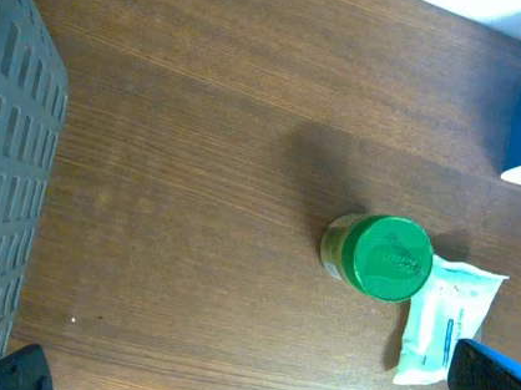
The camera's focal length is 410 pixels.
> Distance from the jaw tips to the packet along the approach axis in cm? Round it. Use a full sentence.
Along the gripper's pointing direction, the packet lies ahead of the fingertips by 24 centimeters.
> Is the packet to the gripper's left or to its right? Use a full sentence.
Compared with the jaws, the packet is off to the right.
